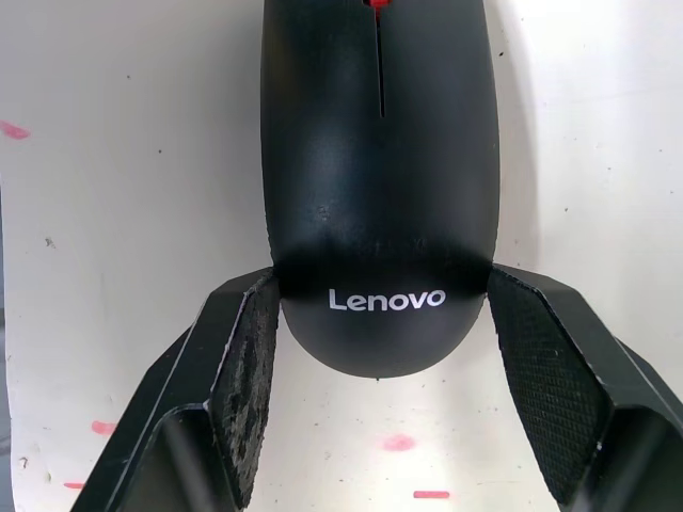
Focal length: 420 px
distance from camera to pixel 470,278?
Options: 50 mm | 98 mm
98 mm
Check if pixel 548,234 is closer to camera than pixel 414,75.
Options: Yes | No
No
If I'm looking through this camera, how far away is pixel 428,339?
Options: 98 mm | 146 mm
98 mm
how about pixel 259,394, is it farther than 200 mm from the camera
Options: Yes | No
No
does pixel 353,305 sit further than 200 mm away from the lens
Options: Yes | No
No
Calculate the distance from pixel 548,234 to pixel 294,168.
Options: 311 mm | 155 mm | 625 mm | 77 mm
77 mm
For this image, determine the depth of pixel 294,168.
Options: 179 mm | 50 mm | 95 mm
95 mm
